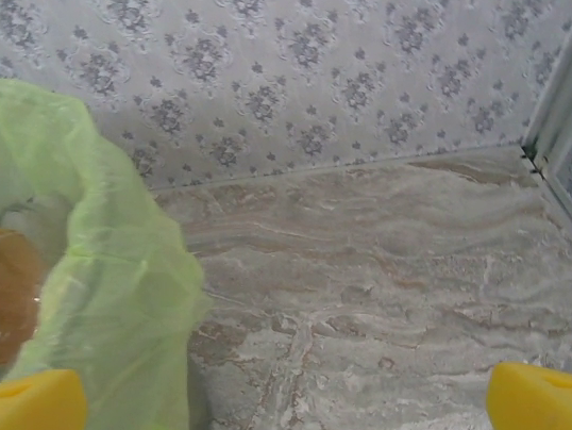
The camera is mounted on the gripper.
Prompt: How far off is the green bag at (121, 273) from whoever took this picture?
Response: From where the picture was taken, the green bag at (121, 273) is about 13.9 centimeters away.

Prompt: From the camera's point of view, is the surface at (310, 281) or the surface at (465, 393) farther away?
Response: Measured from the camera, the farther of the surface at (465, 393) and the surface at (310, 281) is the surface at (310, 281).

Prompt: Which is farther away in this picture, the surface at (172, 81) or the surface at (212, 160)?
Response: In this photo, of the surface at (172, 81) and the surface at (212, 160), the more distant one is the surface at (212, 160).

Prompt: Estimate depth: the surface at (297, 222).
Response: From the lens, the surface at (297, 222) is about 50.4 centimeters away.

Prompt: In terms of depth, which comes first from the camera: the surface at (468, 76) or the surface at (129, 245)?
Response: For the surface at (468, 76) versus the surface at (129, 245), closer to the camera is the surface at (129, 245).

Prompt: Calculate the distance from the surface at (212, 160) to the surface at (297, 222).
Response: The distance separating the surface at (212, 160) and the surface at (297, 222) is roughly 15.1 centimeters.

